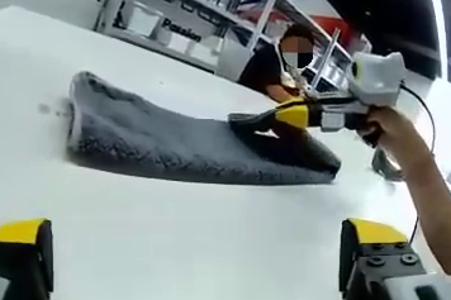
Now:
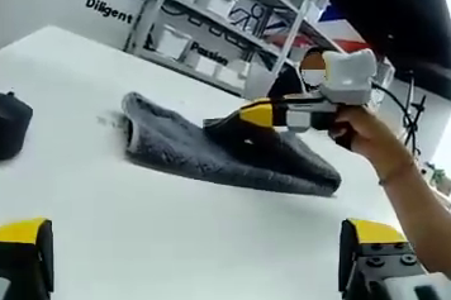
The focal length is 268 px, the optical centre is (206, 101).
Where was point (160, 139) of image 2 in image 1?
[109, 131]
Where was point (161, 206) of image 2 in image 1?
[106, 223]
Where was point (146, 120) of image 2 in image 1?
[97, 107]
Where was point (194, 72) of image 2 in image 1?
[166, 50]
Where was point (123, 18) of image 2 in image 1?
out of view
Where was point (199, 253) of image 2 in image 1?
[156, 291]
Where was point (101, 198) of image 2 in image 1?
[26, 217]
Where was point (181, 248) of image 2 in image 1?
[131, 286]
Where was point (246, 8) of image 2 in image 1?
out of view
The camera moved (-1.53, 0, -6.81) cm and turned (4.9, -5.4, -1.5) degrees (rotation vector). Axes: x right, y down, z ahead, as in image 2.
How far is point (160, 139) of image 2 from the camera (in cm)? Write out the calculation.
In image 1: (109, 131)
Lens distortion: too large to triangulate
Depth ≈ 31.5 cm
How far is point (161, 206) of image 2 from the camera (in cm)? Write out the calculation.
In image 1: (106, 223)
Lens distortion: too large to triangulate
Depth ≈ 22.5 cm
